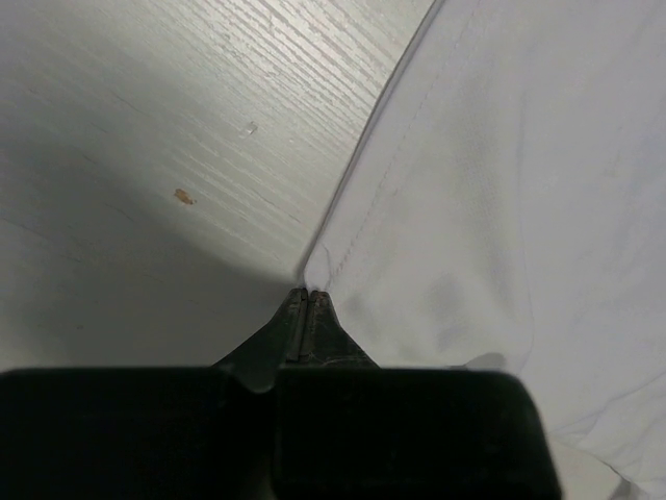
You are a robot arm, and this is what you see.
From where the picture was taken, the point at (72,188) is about 115 mm away.
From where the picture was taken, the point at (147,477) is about 30 mm away.
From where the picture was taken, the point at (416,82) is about 135 mm away.
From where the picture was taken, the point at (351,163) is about 139 mm away.
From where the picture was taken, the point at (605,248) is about 189 mm away.
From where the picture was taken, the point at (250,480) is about 58 mm away.
